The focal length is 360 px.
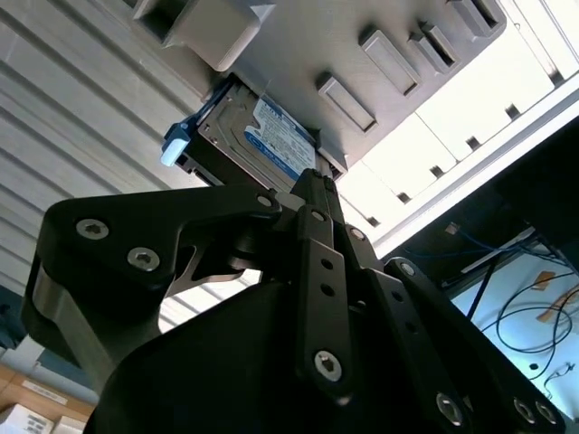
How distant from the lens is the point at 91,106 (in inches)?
12.56

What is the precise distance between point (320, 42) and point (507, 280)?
4.379 feet

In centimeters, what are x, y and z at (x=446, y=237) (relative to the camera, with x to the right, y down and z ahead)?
(60.0, 8.5, 135.7)

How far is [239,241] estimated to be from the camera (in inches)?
4.38

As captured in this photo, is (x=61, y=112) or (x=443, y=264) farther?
(x=443, y=264)

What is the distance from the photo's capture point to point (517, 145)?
0.326 metres

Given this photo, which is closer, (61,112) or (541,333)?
(61,112)

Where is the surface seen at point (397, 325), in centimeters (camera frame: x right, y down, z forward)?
(2.5, 2.5, 8.1)

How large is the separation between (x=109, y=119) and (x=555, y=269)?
147.8cm

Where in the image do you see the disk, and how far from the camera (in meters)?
(263, 136), 0.224 meters

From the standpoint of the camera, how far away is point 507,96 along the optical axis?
306 millimetres

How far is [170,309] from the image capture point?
17.64 inches

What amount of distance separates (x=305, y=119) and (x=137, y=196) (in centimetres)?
23.9

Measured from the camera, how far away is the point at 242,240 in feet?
0.365

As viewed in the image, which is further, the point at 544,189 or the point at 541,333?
the point at 541,333

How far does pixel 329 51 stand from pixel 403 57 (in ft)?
0.194

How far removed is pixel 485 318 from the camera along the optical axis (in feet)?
4.593

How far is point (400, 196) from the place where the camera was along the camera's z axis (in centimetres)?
36.0
